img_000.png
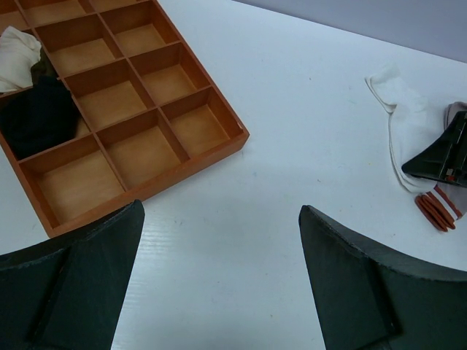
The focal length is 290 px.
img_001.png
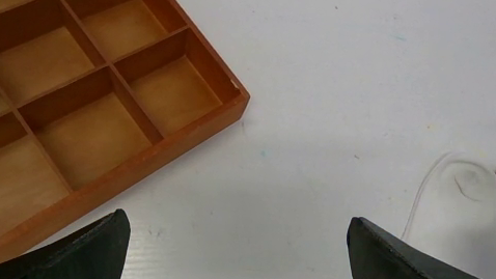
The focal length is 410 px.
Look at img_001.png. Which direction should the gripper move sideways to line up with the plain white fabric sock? right
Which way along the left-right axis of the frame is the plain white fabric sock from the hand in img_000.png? left
